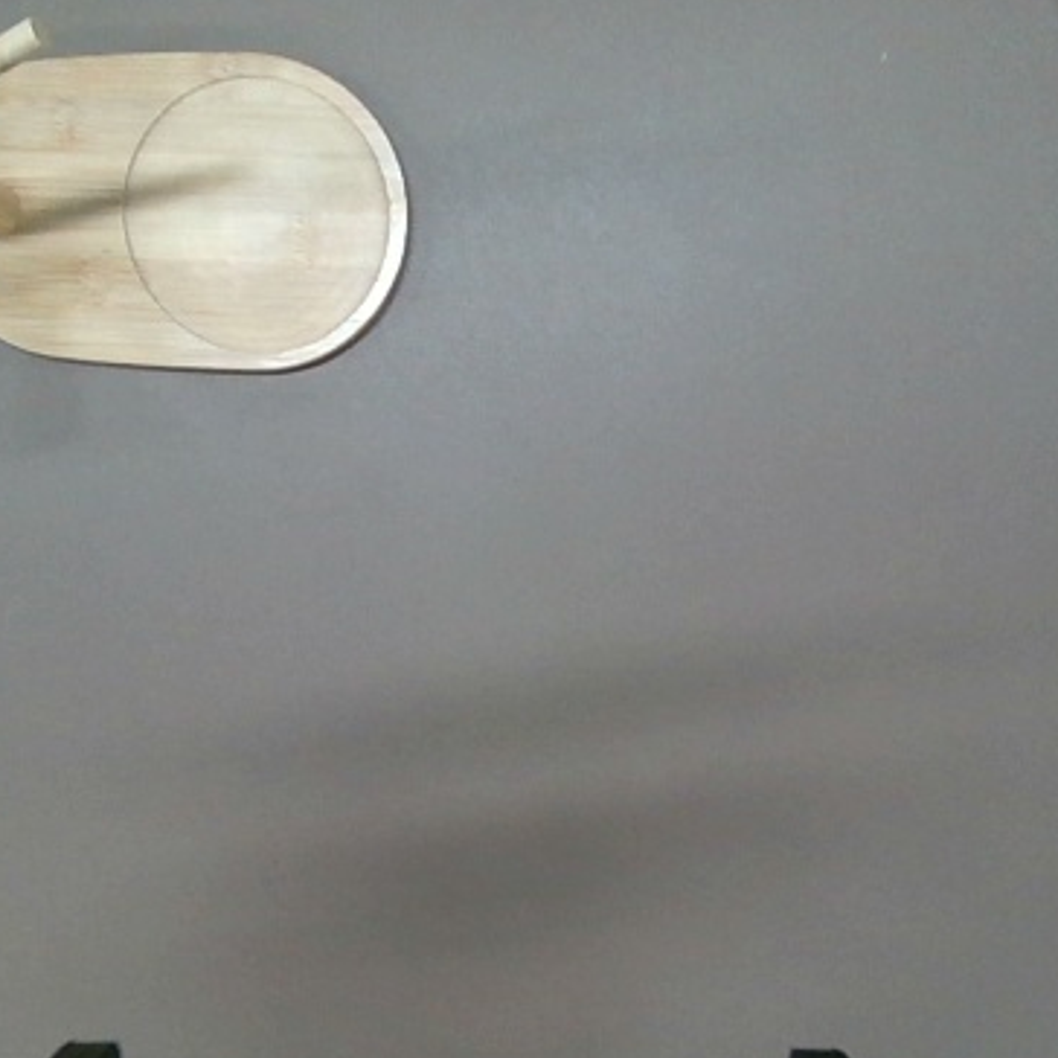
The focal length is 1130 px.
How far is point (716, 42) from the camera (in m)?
0.498
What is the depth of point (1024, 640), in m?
0.548
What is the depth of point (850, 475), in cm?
53.3
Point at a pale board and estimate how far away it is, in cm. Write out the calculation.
Position in the image: (213, 196)
Edge pixels: (165, 56), (165, 364)
Apparent size = 364 - 56 = 308 px
Actual size ~ 13.3 cm
Depth = focal length * actual size / apparent size = 1130 * 13.3 / 308 = 48.8 cm
